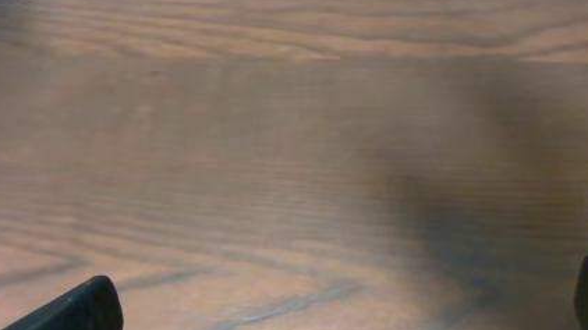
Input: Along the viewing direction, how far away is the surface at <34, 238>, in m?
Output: 0.352 meters
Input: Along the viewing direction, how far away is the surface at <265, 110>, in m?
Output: 0.360 meters
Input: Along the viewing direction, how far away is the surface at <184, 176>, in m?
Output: 0.350 meters
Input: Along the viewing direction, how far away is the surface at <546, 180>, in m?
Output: 0.295 meters
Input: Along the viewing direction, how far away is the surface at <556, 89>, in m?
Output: 0.321 meters
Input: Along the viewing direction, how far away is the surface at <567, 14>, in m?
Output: 0.345 meters
